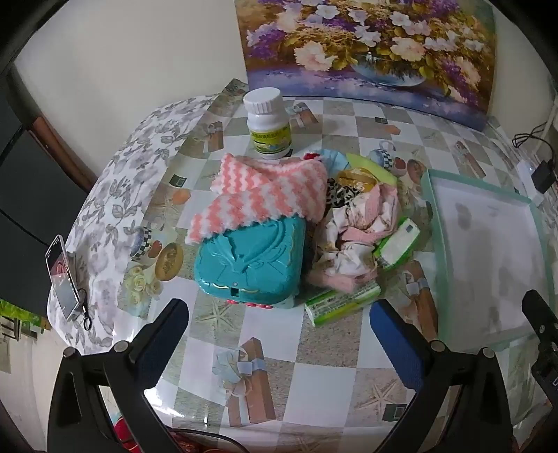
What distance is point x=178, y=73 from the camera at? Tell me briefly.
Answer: 43.7 centimetres or so.
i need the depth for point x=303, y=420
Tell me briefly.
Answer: That's 15.7 centimetres.
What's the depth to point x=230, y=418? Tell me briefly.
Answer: It's about 16.5 centimetres away.
